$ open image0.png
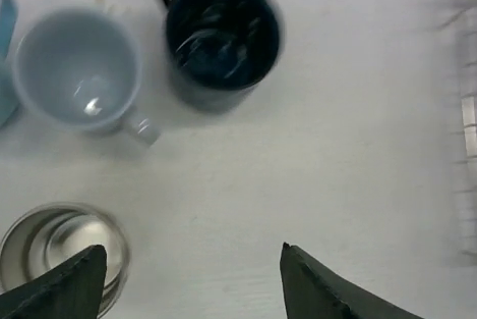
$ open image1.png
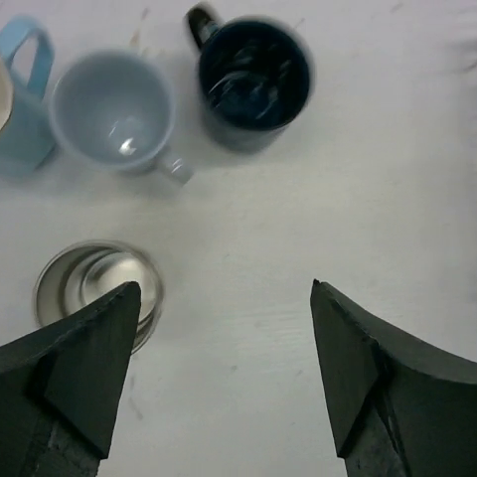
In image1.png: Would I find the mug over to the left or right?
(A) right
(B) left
(B) left

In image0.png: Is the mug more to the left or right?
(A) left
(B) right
(A) left

